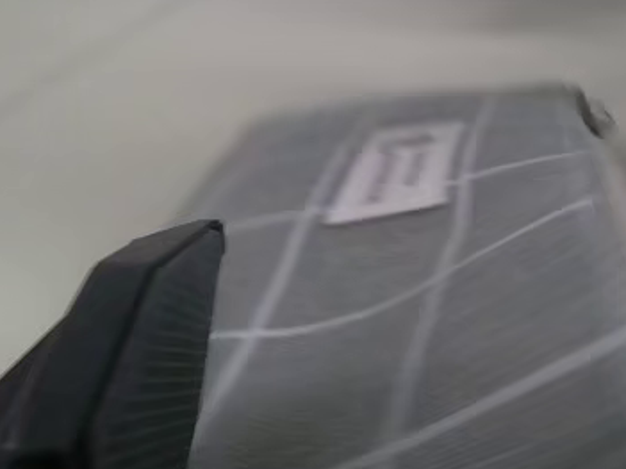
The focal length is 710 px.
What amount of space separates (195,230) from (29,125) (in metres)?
0.221

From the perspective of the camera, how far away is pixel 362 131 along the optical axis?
9.54 inches

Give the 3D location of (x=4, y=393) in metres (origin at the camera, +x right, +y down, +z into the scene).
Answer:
(-0.028, 0.014, 0.067)

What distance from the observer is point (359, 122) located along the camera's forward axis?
25.1cm

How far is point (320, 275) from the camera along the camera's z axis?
16.6 centimetres

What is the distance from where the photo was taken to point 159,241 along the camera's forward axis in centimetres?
9.1

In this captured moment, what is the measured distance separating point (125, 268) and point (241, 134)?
18.8 centimetres

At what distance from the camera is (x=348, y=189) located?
0.203m

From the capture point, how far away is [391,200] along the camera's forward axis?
18.8 cm

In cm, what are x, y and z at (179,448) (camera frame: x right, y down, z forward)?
(-1.4, 2.3, 7.8)

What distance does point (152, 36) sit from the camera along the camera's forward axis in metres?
0.350

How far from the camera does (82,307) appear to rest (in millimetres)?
73

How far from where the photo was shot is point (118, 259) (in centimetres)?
8.1

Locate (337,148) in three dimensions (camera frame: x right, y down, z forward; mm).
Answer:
(8, -28, 232)
